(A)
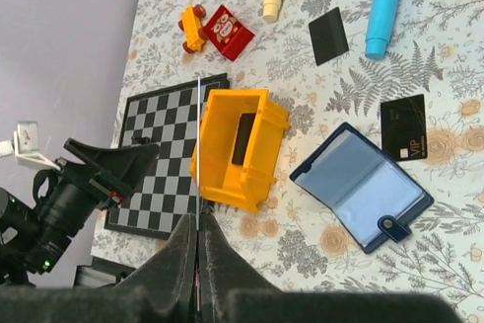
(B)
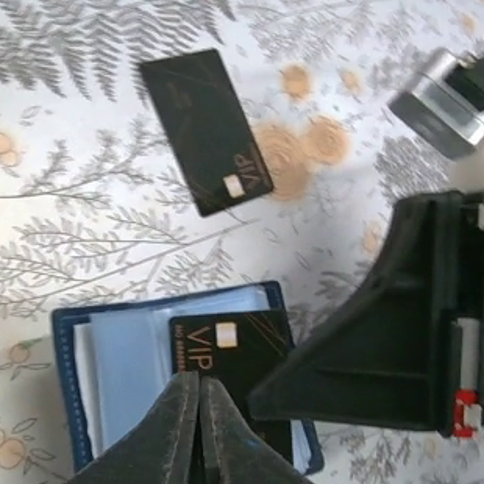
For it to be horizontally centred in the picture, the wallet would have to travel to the right.
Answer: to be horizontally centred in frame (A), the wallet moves left.
